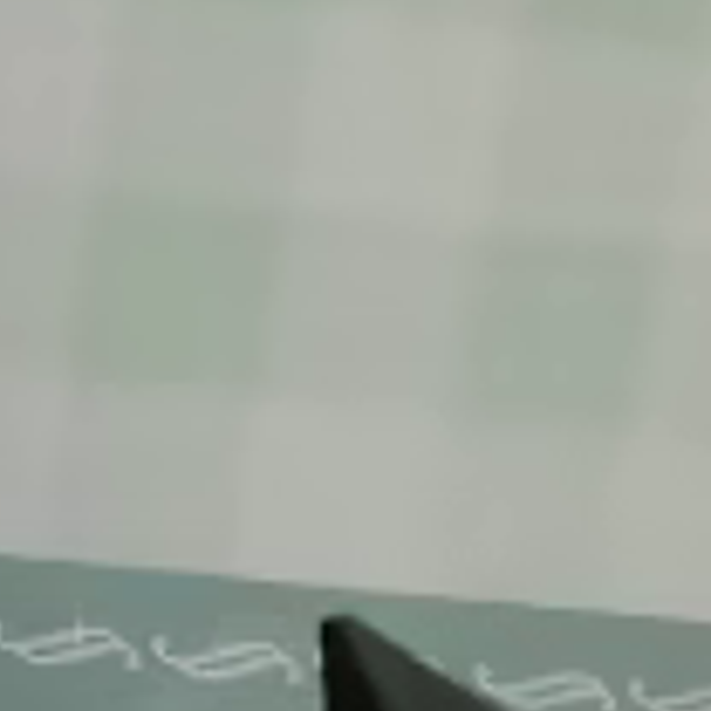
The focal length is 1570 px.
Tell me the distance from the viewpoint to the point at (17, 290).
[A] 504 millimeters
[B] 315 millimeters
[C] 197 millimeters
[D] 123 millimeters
B

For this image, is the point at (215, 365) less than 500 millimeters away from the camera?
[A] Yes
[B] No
A

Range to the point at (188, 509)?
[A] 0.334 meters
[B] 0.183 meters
A

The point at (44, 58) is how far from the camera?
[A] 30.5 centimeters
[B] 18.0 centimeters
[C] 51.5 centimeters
A

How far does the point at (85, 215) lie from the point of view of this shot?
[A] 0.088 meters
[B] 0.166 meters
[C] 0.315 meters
C

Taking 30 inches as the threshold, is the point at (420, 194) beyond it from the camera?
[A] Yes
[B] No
B

